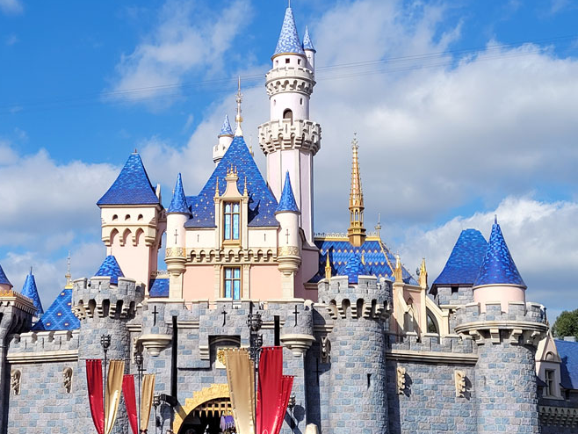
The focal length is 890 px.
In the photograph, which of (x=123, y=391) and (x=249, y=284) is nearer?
(x=123, y=391)

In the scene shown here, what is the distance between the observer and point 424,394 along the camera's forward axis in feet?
98.1

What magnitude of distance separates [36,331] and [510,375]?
1742cm

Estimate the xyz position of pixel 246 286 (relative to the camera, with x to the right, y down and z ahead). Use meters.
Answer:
(-1.62, 2.63, 33.86)

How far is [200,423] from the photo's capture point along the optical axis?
29.8m

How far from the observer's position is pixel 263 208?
34950 mm

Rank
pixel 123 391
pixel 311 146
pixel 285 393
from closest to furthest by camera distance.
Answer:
pixel 285 393
pixel 123 391
pixel 311 146

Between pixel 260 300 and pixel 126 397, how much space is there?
327 inches

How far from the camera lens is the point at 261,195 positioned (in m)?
35.4

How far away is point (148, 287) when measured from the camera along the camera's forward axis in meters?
37.9

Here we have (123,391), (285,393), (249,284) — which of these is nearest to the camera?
(285,393)

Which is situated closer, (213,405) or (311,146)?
(213,405)

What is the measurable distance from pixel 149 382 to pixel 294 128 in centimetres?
1623

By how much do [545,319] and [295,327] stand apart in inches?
337

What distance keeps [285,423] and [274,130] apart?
1623 centimetres

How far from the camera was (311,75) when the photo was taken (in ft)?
137

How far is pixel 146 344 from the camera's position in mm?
28679

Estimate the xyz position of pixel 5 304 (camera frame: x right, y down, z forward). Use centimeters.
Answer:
(-1045, 324, 3255)

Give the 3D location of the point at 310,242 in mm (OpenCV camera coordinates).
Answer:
(902, 1096, 38228)

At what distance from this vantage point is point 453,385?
3035 centimetres

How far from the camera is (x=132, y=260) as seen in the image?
1503 inches

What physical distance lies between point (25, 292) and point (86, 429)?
42.9ft
